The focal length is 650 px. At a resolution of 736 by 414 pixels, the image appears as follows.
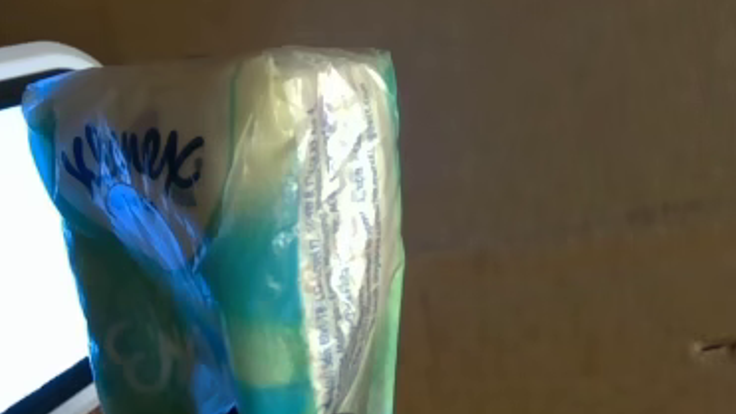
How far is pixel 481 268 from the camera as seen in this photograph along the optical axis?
219mm

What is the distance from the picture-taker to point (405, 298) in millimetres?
230

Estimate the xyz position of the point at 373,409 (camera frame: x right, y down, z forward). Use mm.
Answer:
(1, 32, 101)

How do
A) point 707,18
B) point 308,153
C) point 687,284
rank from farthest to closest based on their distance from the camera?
point 687,284 → point 707,18 → point 308,153

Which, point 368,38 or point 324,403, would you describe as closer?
point 324,403

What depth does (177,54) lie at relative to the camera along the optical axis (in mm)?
220

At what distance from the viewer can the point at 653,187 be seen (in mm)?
196

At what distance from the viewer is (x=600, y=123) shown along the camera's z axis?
0.195m

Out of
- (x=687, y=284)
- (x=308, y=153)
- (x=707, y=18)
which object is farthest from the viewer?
(x=687, y=284)

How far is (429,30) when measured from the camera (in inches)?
7.81

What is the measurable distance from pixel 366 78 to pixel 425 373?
0.550ft

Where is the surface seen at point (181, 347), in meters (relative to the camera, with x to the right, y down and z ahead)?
(-0.027, 0.021, 0.092)

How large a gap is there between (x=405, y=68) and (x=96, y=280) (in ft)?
0.440

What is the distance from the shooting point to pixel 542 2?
188 millimetres

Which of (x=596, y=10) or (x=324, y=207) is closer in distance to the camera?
(x=324, y=207)

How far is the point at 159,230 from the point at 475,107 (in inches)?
5.50

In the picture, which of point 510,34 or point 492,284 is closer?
point 510,34

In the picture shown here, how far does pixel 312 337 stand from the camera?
0.262 ft

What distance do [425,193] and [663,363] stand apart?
3.64 inches

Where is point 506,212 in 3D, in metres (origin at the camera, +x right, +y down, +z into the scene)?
(0.044, 0.002, 0.211)

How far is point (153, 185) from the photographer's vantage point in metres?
0.077

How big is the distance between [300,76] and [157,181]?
2.2cm

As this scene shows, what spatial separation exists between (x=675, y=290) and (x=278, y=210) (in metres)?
0.167
